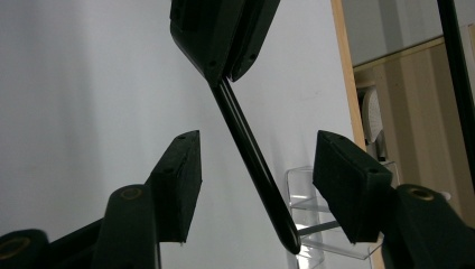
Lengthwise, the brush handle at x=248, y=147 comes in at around 0.068 m.
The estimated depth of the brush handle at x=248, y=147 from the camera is 0.091 m.
